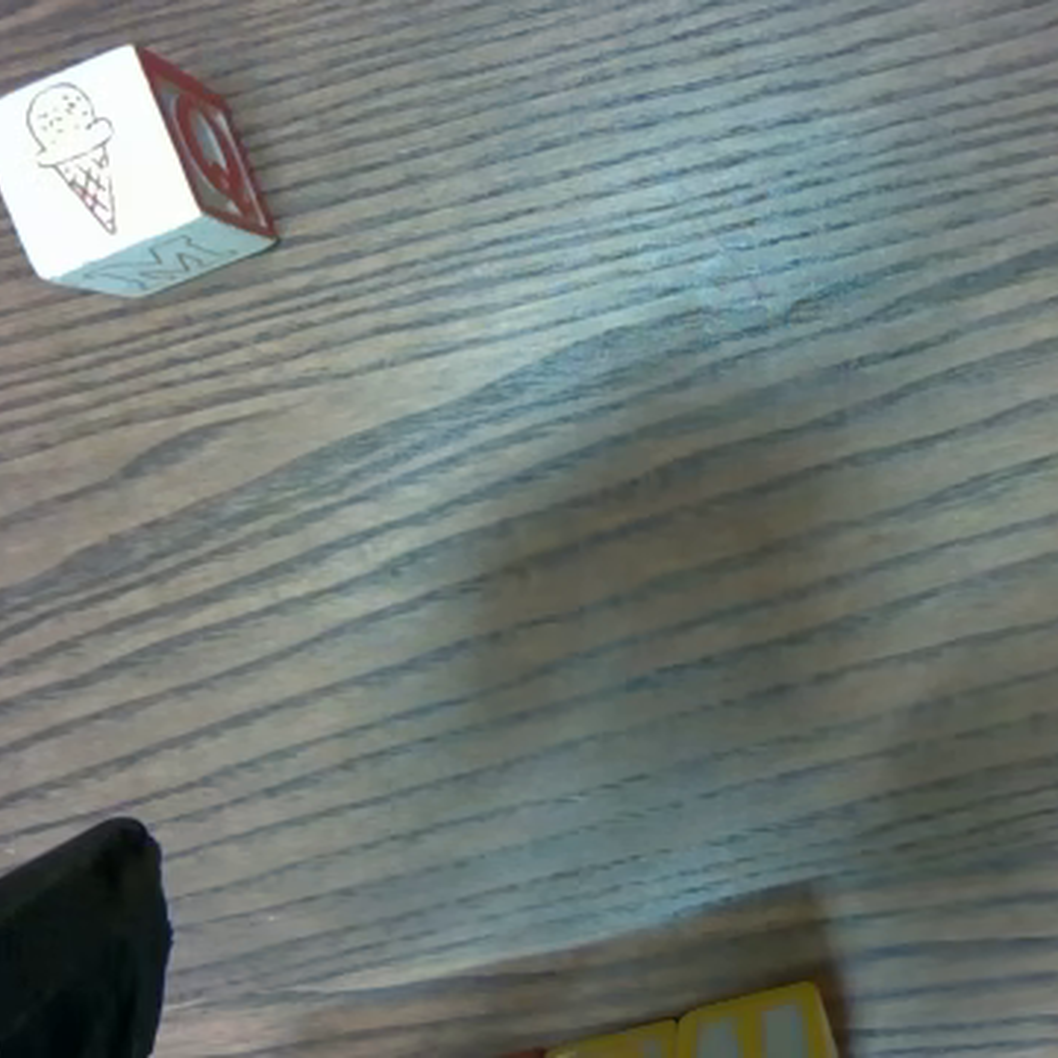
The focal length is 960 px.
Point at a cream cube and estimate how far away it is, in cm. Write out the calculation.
Location: (116, 151)
Opposite edges: (13, 223), (232, 130)
Size in pixels = √((232 - 13)² + (223 - 130)²) = 238 px
True size ≈ 4.1 cm
Distance from the camera = focal length · true size / size in pixels = 960 · 4.1 / 238 = 16.5 cm
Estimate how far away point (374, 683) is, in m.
0.194
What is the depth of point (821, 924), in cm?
19.5
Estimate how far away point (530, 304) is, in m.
0.183
